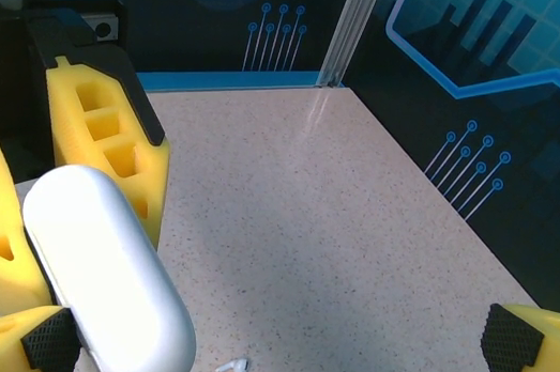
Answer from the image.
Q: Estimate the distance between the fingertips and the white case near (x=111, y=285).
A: 38 millimetres.
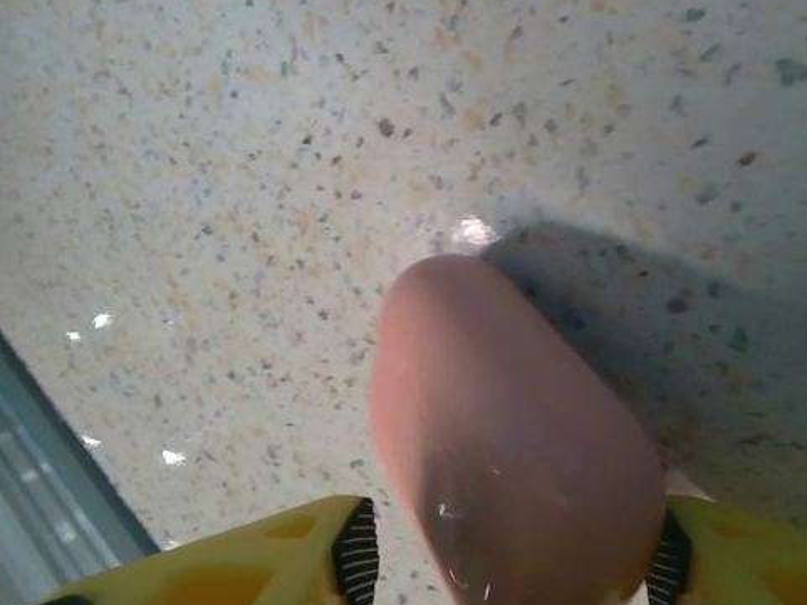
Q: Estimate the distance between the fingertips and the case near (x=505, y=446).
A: 22 millimetres.
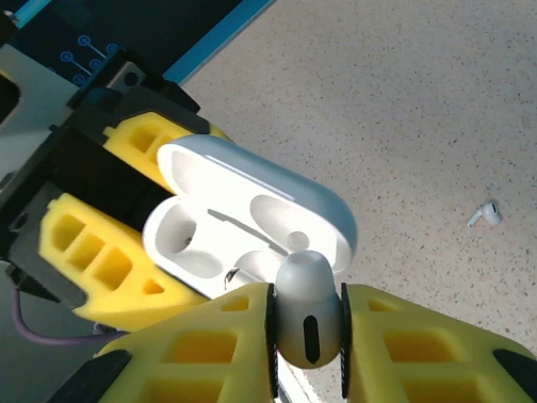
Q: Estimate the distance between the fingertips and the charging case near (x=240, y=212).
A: 31 millimetres.
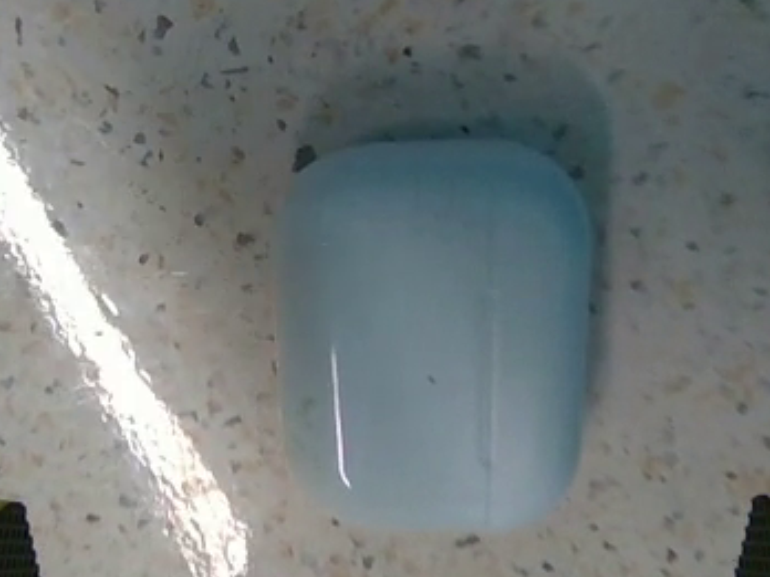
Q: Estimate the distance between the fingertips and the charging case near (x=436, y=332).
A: 31 millimetres.
